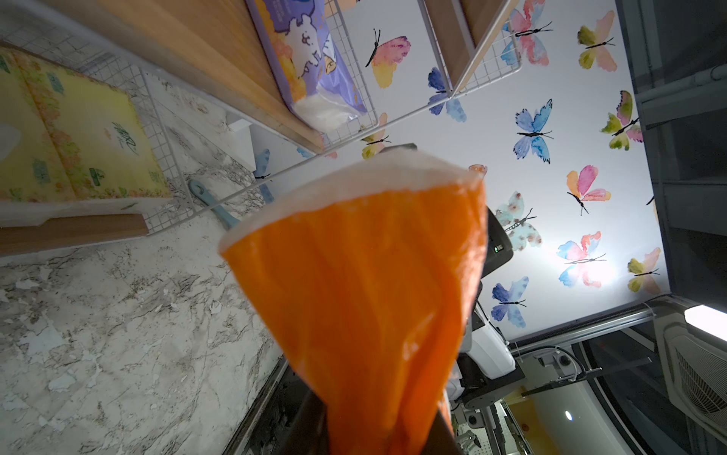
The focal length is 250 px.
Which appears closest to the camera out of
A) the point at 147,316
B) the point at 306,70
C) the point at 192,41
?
the point at 192,41

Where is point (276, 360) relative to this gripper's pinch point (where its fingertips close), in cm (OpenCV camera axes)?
(-17.7, 18.6, 40.8)

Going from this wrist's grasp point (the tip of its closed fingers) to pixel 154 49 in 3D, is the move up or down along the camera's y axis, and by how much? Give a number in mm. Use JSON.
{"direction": "up", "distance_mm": 108}

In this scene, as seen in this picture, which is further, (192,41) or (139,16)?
(192,41)

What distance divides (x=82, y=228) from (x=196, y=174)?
0.218 metres

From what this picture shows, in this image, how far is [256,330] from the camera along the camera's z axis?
1.552ft

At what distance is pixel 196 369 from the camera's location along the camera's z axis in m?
0.334

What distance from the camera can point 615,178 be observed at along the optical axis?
0.647 meters

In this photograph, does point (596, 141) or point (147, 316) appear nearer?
point (147, 316)

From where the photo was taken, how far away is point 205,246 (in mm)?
415

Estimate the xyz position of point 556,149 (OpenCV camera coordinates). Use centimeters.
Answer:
(48.2, -19.7, 64.6)

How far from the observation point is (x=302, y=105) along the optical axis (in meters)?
0.198

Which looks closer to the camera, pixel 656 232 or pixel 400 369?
pixel 400 369

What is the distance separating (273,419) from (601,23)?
3.411 feet

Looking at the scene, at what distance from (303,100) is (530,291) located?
76.8 cm

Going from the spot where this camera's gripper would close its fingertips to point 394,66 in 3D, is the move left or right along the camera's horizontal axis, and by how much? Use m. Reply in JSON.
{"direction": "right", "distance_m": 0.072}

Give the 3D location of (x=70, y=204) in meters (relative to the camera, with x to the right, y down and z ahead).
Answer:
(-0.242, -0.021, 0.207)

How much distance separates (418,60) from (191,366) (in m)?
0.741

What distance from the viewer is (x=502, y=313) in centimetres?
73.2

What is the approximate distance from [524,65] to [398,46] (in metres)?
0.311

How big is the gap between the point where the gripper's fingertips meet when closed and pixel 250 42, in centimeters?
20.0

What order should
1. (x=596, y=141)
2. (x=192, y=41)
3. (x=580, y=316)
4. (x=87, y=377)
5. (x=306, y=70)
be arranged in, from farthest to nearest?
(x=580, y=316)
(x=596, y=141)
(x=87, y=377)
(x=306, y=70)
(x=192, y=41)

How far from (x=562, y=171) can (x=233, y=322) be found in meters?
0.812

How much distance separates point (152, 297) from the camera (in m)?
0.308

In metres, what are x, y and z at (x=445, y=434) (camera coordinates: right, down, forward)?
(0.019, 0.046, 0.061)

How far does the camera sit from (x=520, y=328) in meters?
0.733

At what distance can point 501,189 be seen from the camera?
0.675 meters
